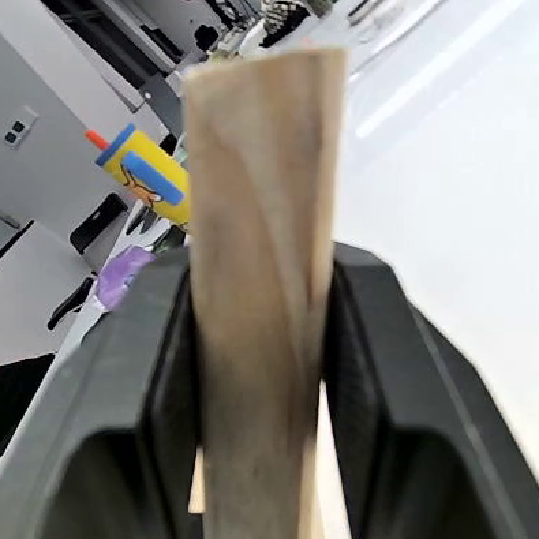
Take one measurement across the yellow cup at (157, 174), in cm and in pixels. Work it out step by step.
True span ≈ 8.3 cm
Edge pixels: (137, 198), (172, 158)
Apparent span = √((172 − 137)² + (198 − 158)²) = 53 px
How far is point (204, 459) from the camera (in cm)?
7.9
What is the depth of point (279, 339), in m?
0.070
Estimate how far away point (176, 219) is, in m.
0.658
